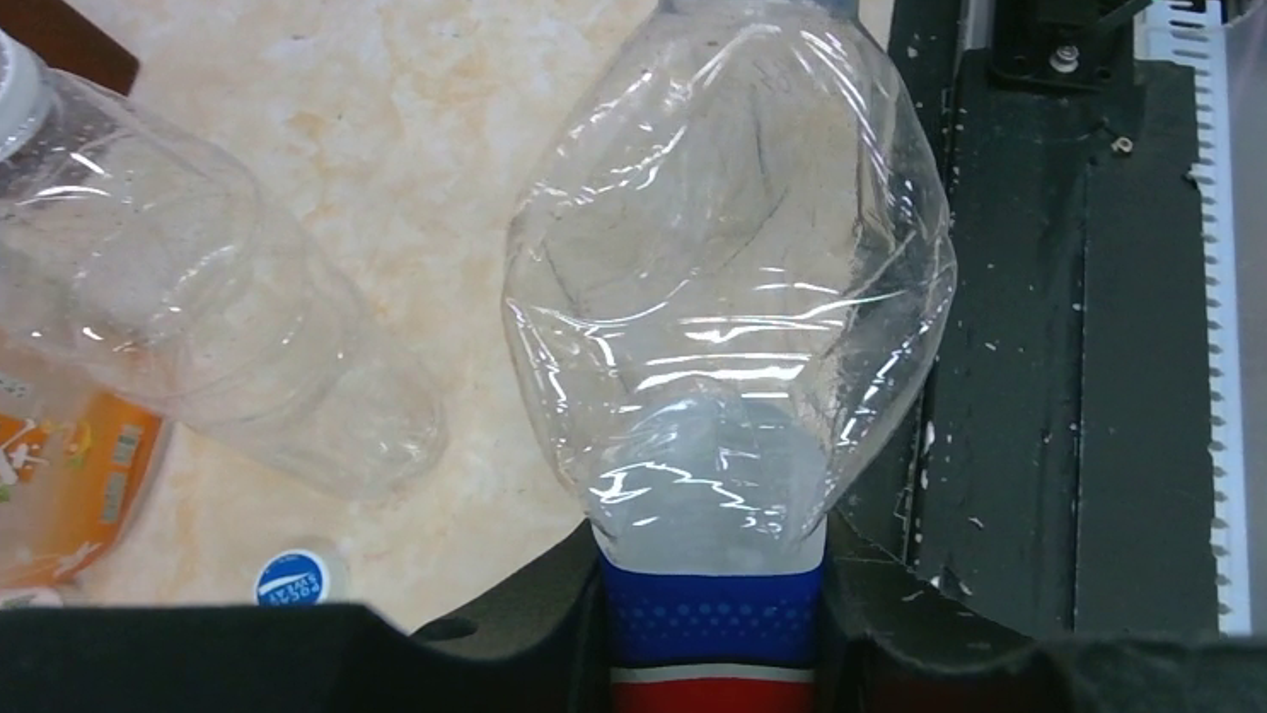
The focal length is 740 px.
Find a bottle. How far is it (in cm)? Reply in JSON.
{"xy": [159, 278], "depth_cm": 15.8}
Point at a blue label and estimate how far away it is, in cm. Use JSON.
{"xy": [295, 577], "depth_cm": 27.4}
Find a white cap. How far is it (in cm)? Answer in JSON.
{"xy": [19, 104], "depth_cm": 13.2}
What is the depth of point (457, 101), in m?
0.37
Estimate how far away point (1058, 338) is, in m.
0.32
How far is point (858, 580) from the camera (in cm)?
9.2
